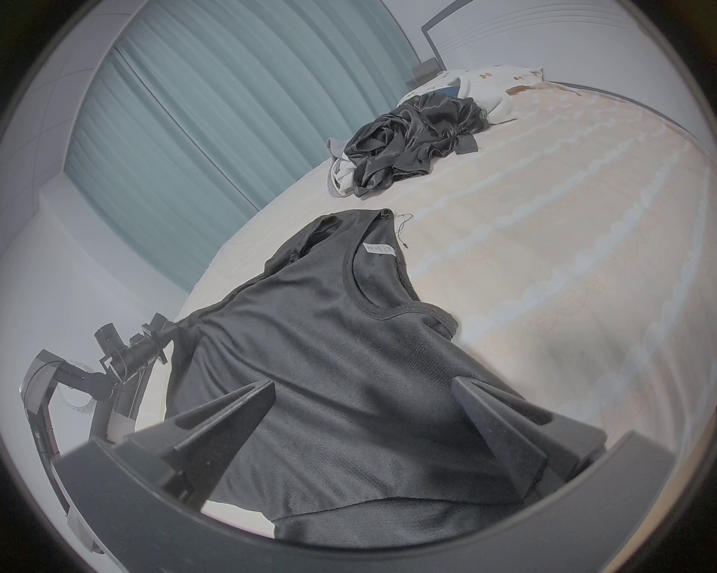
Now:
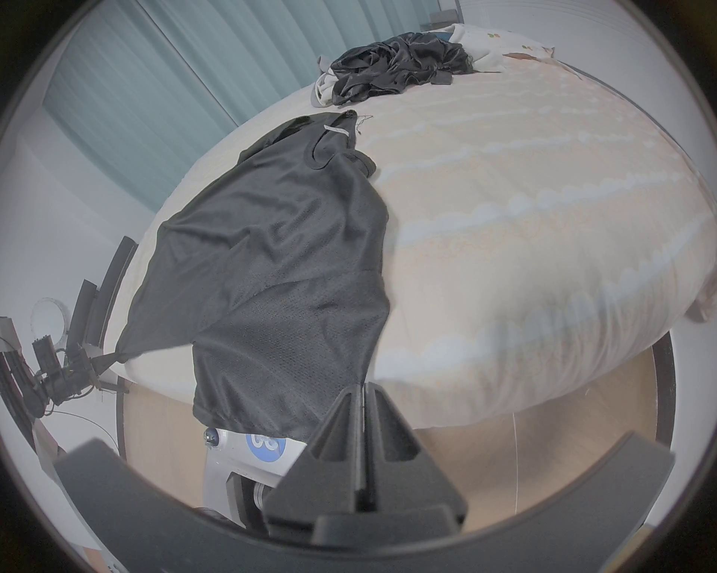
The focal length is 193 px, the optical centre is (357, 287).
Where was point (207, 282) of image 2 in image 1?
[245, 449]
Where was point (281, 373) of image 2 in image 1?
out of view
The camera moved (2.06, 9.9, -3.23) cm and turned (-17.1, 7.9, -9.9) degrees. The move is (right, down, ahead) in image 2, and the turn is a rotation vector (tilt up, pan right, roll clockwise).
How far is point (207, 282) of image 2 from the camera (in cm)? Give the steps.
In image 1: (245, 449)
Lens distortion: too large to triangulate
Depth ≈ 19.4 cm
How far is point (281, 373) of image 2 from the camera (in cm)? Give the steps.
In image 1: out of view, so can't triangulate
Depth ≈ 11.3 cm
